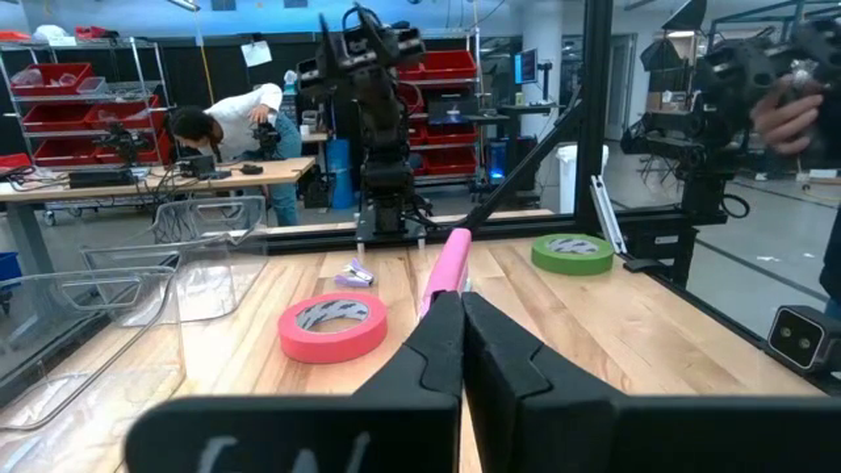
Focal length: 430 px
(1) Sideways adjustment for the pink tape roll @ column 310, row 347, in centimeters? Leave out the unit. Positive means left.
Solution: 12.6
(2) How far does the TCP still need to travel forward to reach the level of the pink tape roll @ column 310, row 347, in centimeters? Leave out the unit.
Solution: 27.1
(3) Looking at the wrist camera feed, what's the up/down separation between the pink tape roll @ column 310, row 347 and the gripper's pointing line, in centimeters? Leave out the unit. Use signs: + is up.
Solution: -19.4
